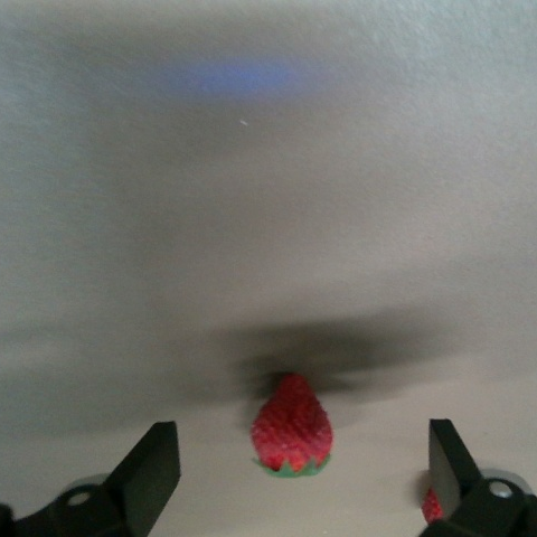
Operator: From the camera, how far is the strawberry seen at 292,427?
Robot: 16.0 centimetres
